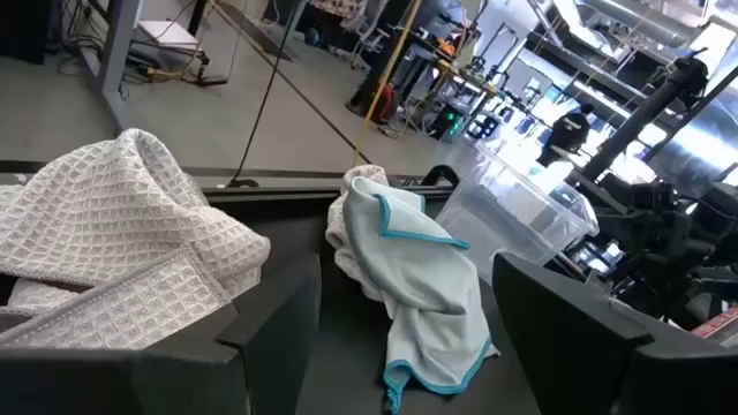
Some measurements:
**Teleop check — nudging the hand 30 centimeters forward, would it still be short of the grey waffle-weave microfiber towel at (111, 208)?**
No

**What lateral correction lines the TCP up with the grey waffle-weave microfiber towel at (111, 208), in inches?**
left 6.5

